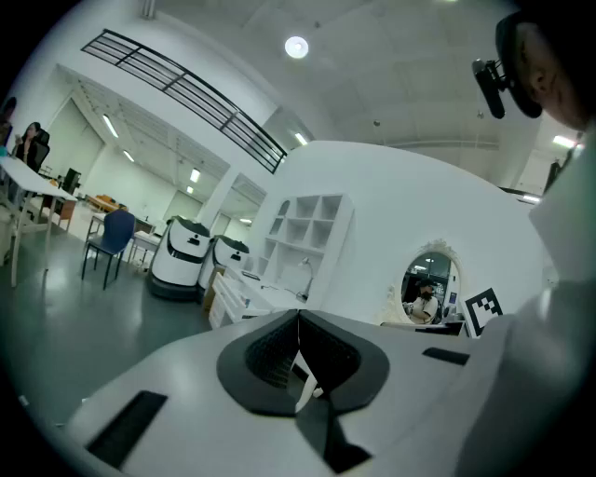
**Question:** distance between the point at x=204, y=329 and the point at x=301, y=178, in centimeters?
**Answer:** 255.1cm.

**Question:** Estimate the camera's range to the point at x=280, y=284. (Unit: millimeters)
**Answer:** 1713mm.

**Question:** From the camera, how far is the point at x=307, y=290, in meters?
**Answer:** 1.292m.

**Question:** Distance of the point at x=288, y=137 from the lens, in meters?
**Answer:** 4.243m.

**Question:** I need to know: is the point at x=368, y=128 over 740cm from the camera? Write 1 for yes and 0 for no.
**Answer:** 0

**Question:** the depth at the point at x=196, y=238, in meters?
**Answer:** 1.574m.

